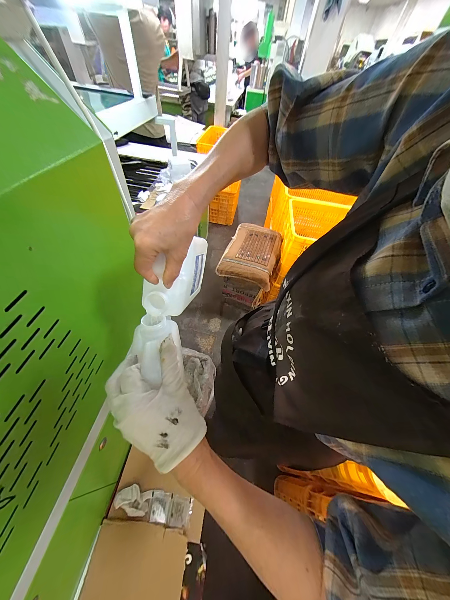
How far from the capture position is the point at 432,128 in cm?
14.9

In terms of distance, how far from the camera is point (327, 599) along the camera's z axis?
0.162m

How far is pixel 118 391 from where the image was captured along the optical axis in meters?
0.209

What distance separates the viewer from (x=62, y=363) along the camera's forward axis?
0.296m

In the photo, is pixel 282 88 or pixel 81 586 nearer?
pixel 282 88

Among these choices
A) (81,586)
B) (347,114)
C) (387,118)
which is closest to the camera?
(387,118)

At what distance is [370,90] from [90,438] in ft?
2.292

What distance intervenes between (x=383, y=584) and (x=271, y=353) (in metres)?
0.216

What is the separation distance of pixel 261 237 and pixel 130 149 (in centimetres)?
129.0

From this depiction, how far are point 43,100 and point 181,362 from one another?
38.0cm

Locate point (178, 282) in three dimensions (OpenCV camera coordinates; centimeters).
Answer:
(-7.2, -2.6, 30.0)

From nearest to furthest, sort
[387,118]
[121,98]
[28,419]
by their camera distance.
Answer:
[387,118] < [28,419] < [121,98]

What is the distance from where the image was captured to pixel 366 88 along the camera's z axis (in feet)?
0.621

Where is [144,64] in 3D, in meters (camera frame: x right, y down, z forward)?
(-0.656, -1.911, 1.590)

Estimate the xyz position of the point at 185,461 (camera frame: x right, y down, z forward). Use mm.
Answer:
(-38, 154, 187)

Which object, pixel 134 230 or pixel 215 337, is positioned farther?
pixel 215 337

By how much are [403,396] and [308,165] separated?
280 millimetres

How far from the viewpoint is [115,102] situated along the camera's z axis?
111.4cm

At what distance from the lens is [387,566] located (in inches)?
5.69

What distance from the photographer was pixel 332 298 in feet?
0.551

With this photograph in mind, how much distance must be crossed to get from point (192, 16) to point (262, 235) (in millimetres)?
1652

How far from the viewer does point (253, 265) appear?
1059 mm

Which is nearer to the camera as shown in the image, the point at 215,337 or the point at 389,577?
the point at 389,577
